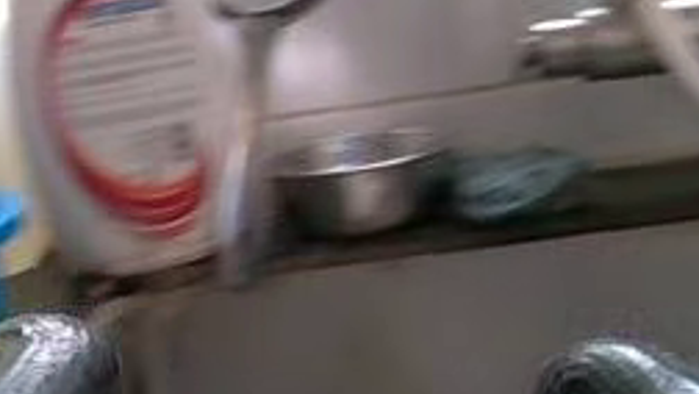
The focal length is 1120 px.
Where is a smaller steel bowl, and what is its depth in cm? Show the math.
Location: (350, 184)
Opposite edges: (284, 199), (445, 167)
Apparent span = √((445 - 284)² + (199 - 167)²) = 164 px
Actual span ≈ 7.0 cm
Depth = focal length · actual span / apparent span = 1120 · 7.0 / 164 = 47.8 cm
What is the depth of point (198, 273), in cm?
47.9
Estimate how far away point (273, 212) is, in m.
0.487
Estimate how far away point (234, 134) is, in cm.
47.5
